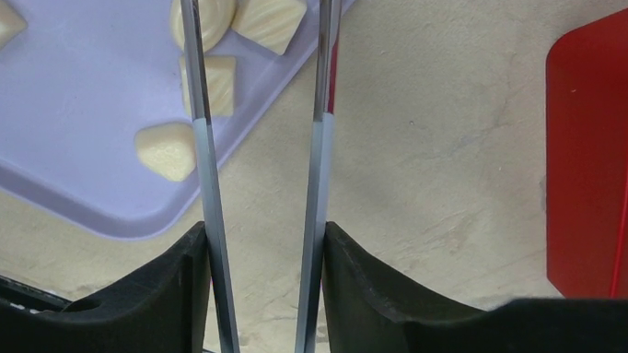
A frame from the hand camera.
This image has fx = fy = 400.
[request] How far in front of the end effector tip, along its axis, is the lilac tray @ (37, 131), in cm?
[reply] 6.6 cm
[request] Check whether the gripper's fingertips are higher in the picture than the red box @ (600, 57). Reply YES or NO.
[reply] NO
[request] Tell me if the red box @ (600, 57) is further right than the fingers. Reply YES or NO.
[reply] YES
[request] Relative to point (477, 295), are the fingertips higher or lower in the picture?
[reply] higher
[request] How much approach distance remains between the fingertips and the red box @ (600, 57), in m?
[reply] 0.076 m
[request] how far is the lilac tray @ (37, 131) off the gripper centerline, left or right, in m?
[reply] 0.116 m left
